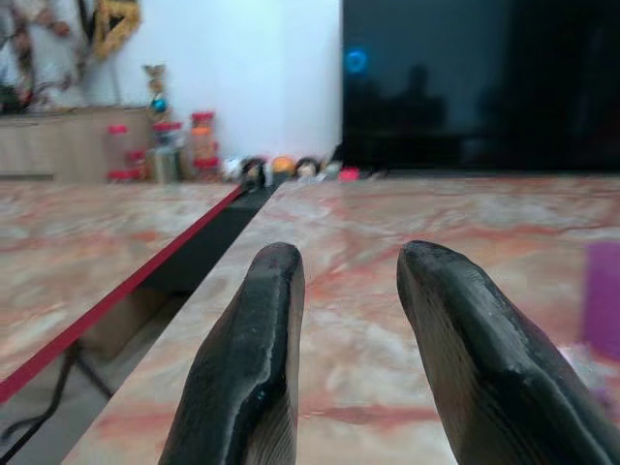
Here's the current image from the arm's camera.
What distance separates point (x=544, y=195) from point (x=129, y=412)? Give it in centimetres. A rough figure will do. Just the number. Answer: 82
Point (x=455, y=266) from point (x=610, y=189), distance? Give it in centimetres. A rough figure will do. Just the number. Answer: 97
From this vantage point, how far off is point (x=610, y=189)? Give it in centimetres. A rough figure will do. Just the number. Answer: 82
